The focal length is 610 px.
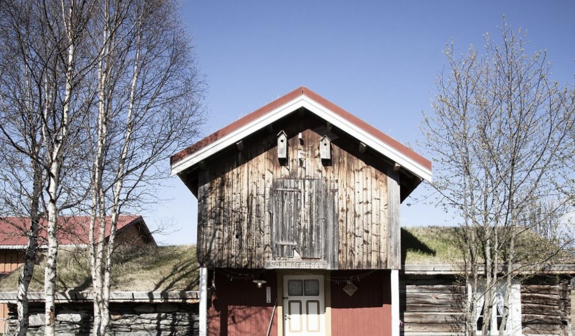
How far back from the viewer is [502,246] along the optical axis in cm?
1612

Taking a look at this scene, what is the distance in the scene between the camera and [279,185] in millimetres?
15418

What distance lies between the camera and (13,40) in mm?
12325

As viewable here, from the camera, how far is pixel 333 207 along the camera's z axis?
605 inches

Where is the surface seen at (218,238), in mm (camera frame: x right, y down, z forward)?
(-1716, 1764, 15248)

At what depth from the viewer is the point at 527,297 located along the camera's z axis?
1634 cm

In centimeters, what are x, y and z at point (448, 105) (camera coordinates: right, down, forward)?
(425, -164, 1610)

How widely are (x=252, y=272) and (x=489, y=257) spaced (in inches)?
248

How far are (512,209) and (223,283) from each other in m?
7.83

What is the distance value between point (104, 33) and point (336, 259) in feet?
25.6

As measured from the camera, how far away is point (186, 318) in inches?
625

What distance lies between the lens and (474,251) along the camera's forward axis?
15761 millimetres

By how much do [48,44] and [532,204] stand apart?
12.2m

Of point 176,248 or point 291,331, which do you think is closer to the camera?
point 291,331

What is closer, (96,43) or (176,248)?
(96,43)

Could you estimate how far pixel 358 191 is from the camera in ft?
50.7

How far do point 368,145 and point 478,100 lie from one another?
3311 mm

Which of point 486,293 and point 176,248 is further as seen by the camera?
point 176,248

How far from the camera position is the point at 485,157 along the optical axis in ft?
51.8

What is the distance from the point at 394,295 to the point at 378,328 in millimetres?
1597

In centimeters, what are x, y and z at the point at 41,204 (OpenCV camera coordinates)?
(-560, 84, 1410)
